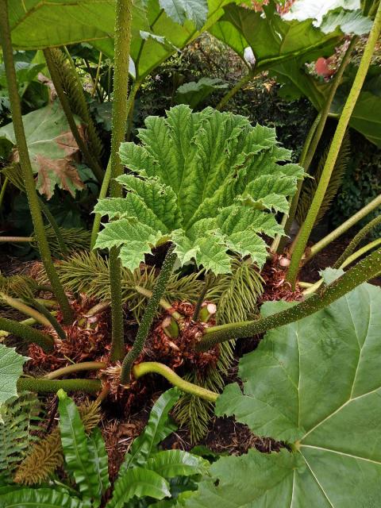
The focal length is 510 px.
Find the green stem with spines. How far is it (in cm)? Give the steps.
Position in the image: (317, 132)
Endpoints: (278, 252), (354, 36)
Size in pixels = √((354 − 278)² + (252 − 36)²) = 229 px
Real size ≈ 84.6 cm
Depth = focal length × real size ÷ size in pixels = 510 × 84.6 ÷ 229 = 188.4 cm
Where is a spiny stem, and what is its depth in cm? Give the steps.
Position in the image: (149, 315)
Endpoints: (122, 383), (173, 245)
Size in pixels = √((173 − 122)² + (383 − 245)²) = 147 px
Real size ≈ 36.0 cm
Depth = focal length × real size ÷ size in pixels = 510 × 36.0 ÷ 147 = 124.9 cm
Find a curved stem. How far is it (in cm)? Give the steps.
Position in the image: (109, 172)
Endpoints: (90, 245), (136, 82)
Size in pixels = √((136 − 90)² + (245 − 82)²) = 169 px
Real size ≈ 58.3 cm
Depth = focal length × real size ÷ size in pixels = 510 × 58.3 ÷ 169 = 175.9 cm
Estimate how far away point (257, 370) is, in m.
1.233
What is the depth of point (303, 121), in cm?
218.6
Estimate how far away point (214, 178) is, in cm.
122.8
